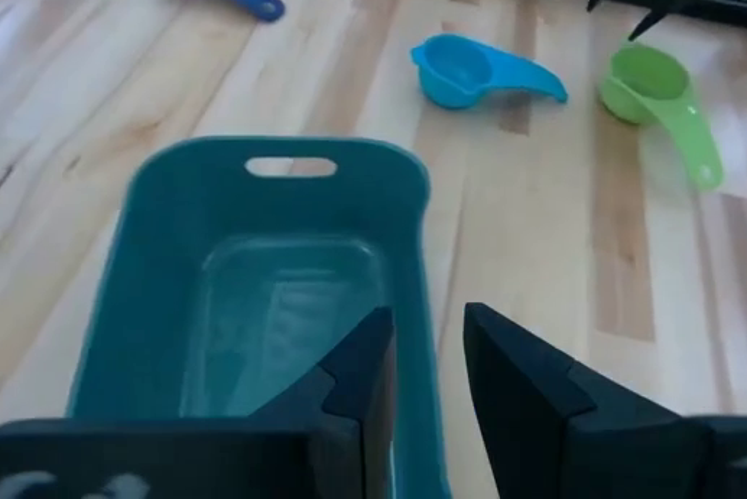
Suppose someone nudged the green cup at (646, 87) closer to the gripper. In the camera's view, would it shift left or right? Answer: Left.
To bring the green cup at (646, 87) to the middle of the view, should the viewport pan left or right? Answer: Right.
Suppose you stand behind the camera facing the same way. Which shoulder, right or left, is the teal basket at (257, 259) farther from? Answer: Right.
